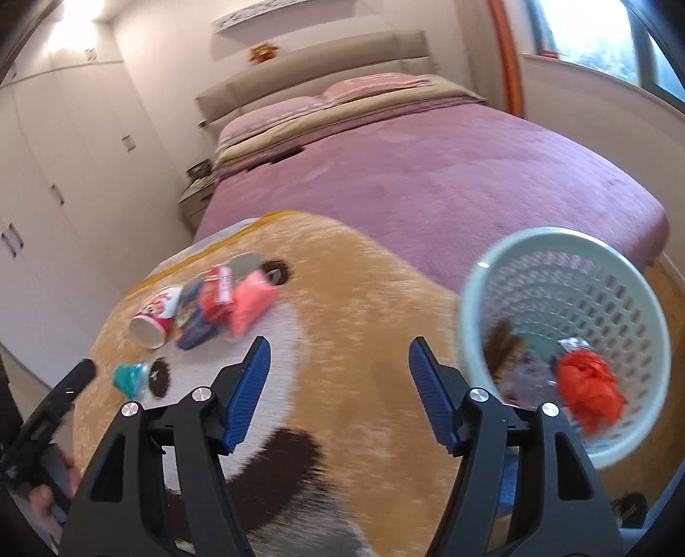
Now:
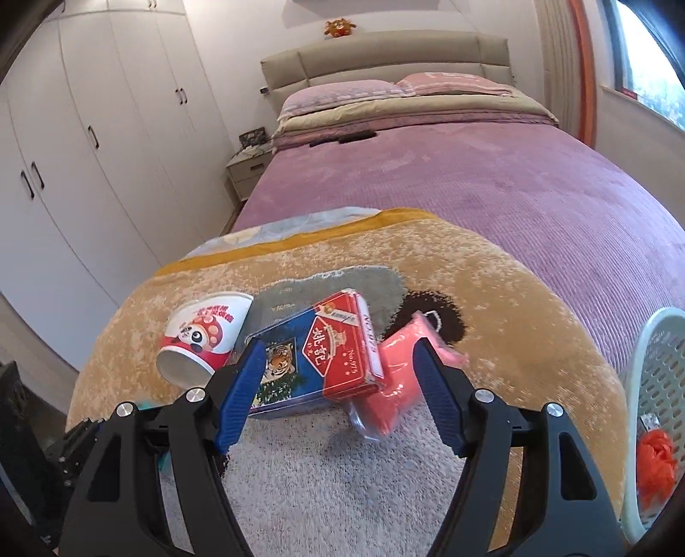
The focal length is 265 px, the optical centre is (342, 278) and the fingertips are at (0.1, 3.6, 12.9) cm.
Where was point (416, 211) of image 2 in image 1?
[283, 212]
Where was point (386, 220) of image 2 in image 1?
[263, 222]
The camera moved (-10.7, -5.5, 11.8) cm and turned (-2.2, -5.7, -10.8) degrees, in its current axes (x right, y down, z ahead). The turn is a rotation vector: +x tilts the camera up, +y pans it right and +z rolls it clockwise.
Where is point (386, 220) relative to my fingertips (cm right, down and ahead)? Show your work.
Same point in image 1: (263, 222)
Lens distortion: too large to triangulate
Depth by eye ≈ 25.7 cm
Right of the camera ≈ 4.4 cm
Down from the camera ≈ -5.7 cm
Offset = (right, down, depth) - fingertips = (4.4, -5.7, 25.7) - (0.1, 3.6, 12.9) = (4.3, -9.3, 12.8) cm
Would closing now pinch that exact spot? no
